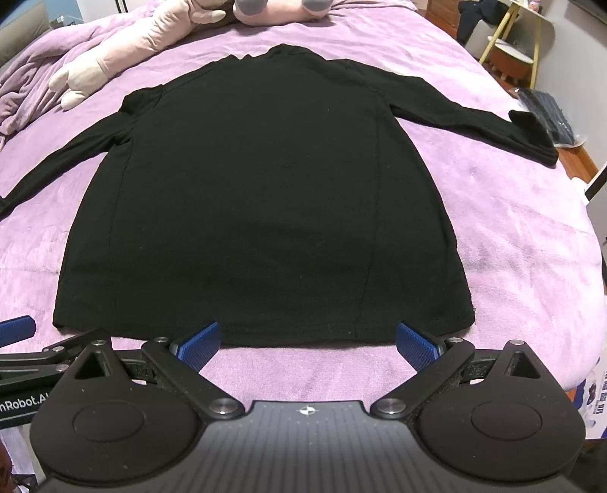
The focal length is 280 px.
Which one is closer up, the surface at 65,208 or the surface at 392,194? The surface at 392,194
Camera distance of the surface at 256,262? No need to be exact. Approximately 252 mm
Depth reading at the surface at 540,184? No need to be exact. Approximately 282 mm
What's the depth of the surface at 375,408 in this frame? No need to be exact. Approximately 55 mm
the depth at the surface at 485,243? No need to be exact. Approximately 244 mm
